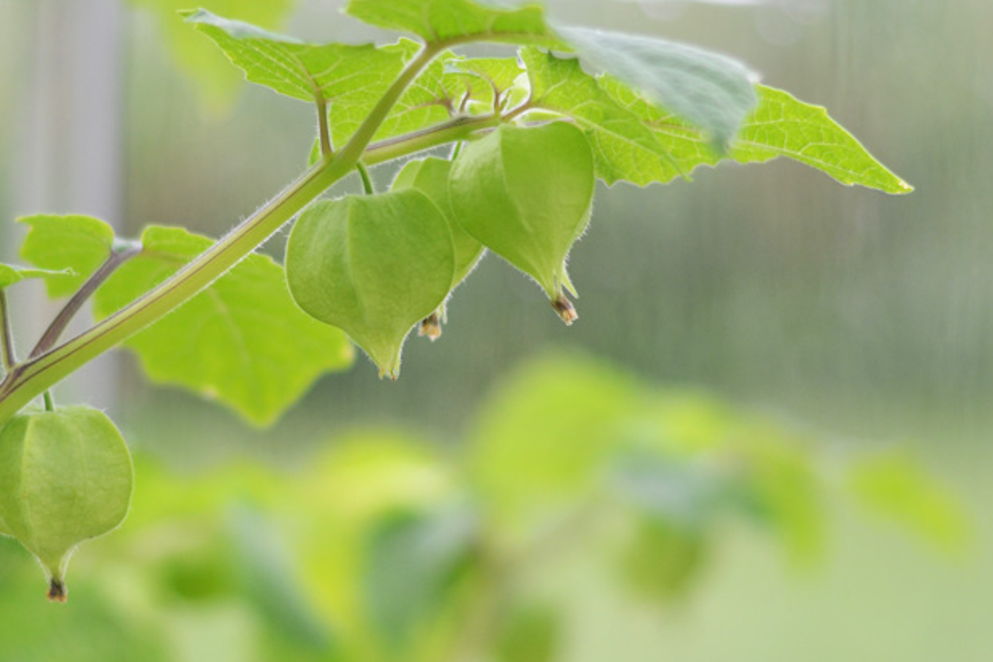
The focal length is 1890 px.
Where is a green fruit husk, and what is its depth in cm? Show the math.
Pixel: (372, 268)
Endpoints: (298, 219), (436, 308)
Apparent size = √((436 - 298)² + (308 - 219)²) = 164 px
Physical size ≈ 2.9 cm
Depth = focal length × physical size / apparent size = 1890 × 2.9 / 164 = 33.4 cm
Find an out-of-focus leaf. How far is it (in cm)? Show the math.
Pixel: (227, 329)
Endpoints: (118, 271), (317, 377)
Apparent size = √((317 - 118)² + (377 - 271)²) = 225 px
Physical size ≈ 5.1 cm
Depth = focal length × physical size / apparent size = 1890 × 5.1 / 225 = 42.8 cm
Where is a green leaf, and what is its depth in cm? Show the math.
Pixel: (678, 144)
Endpoints: (533, 102), (910, 186)
Apparent size = √((910 - 533)² + (186 - 102)²) = 386 px
Physical size ≈ 7.0 cm
Depth = focal length × physical size / apparent size = 1890 × 7.0 / 386 = 34.3 cm
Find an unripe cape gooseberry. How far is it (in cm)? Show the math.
Pixel: (527, 198)
Endpoints: (507, 126), (568, 321)
Apparent size = √((568 - 507)² + (321 - 126)²) = 204 px
Physical size ≈ 3.6 cm
Depth = focal length × physical size / apparent size = 1890 × 3.6 / 204 = 33.4 cm
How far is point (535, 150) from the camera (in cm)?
32.8
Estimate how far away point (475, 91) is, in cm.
37.3
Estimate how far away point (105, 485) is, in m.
0.34
